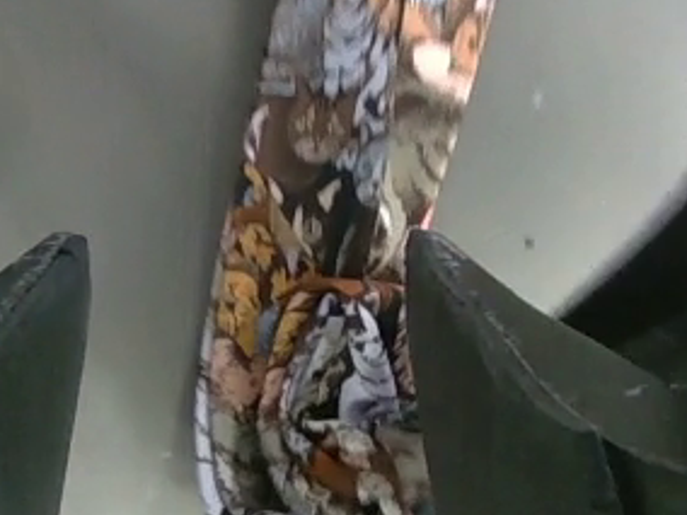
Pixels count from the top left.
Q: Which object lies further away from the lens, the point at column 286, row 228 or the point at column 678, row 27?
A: The point at column 678, row 27
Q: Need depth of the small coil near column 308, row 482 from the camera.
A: Around 0.175 m
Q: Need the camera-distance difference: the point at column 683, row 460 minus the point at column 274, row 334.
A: Around -0.110 m
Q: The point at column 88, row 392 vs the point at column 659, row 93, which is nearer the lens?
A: The point at column 88, row 392
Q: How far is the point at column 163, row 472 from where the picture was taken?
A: Around 0.186 m
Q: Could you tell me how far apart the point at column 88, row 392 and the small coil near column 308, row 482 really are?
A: Around 0.043 m
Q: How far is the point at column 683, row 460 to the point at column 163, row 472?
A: Around 0.133 m
